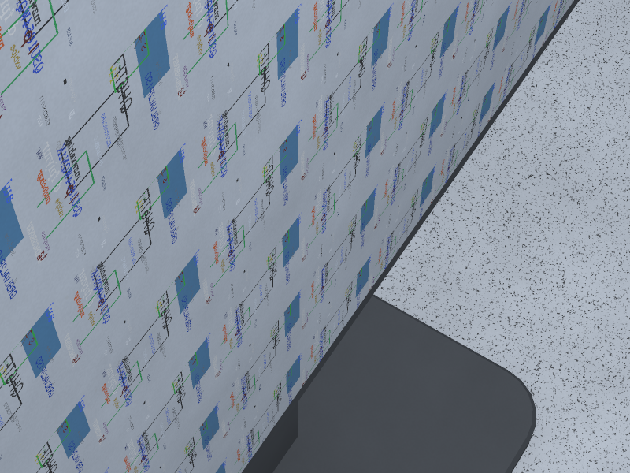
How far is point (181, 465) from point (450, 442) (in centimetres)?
20.8

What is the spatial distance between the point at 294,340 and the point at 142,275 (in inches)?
6.56

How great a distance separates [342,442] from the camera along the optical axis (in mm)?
638

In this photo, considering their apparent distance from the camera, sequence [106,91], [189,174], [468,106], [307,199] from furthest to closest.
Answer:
[468,106], [307,199], [189,174], [106,91]

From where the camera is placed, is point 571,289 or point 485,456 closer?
point 485,456

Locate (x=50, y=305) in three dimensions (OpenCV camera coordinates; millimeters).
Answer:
(-59, 15, 309)

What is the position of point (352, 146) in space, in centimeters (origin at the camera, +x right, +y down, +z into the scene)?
(1.2, -2.9, 45.3)

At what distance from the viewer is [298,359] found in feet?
1.734

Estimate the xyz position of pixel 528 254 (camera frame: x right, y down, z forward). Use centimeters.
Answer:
(10.8, 0.9, 70.0)

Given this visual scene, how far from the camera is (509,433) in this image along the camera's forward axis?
2.102 ft

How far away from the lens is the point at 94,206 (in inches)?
11.96

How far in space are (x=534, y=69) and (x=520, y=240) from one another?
10.9cm

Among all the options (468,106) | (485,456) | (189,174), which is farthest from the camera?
(485,456)

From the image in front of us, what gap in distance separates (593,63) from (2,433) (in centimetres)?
51.4

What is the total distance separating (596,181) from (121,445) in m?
0.392

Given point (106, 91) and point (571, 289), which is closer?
point (106, 91)

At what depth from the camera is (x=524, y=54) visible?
2.026 feet

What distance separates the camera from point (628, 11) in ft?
2.557

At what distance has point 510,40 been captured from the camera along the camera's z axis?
22.84 inches

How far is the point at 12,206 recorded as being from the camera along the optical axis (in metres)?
0.271

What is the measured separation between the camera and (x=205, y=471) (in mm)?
490

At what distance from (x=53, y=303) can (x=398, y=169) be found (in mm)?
234

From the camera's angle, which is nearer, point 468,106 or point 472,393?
point 468,106
